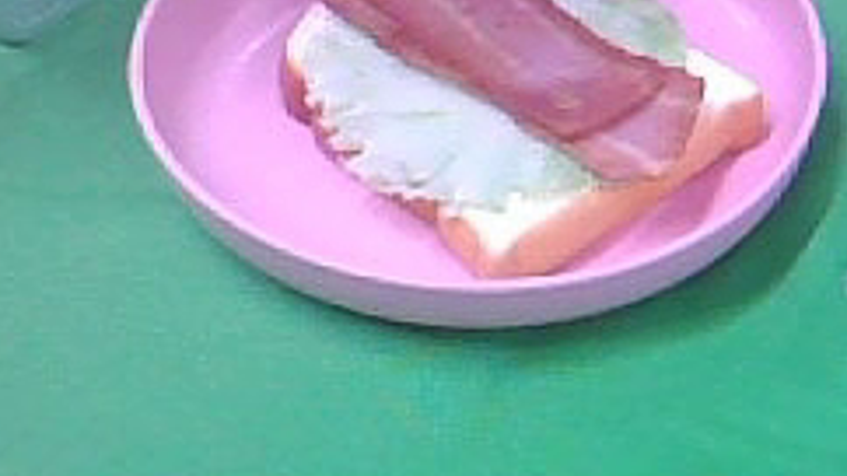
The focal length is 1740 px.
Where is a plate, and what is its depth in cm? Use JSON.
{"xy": [250, 169], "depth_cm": 51.6}
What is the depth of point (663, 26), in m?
0.535
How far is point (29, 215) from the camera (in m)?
0.511
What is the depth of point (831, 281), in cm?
50.3
